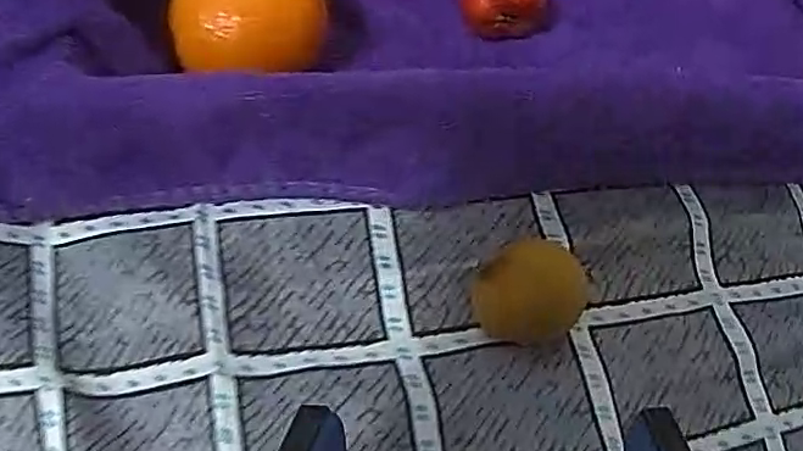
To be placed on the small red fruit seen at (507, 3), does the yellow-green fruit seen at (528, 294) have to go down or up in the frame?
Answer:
up
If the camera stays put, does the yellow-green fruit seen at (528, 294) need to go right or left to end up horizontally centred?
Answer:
left
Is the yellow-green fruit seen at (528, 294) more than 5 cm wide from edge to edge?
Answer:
no
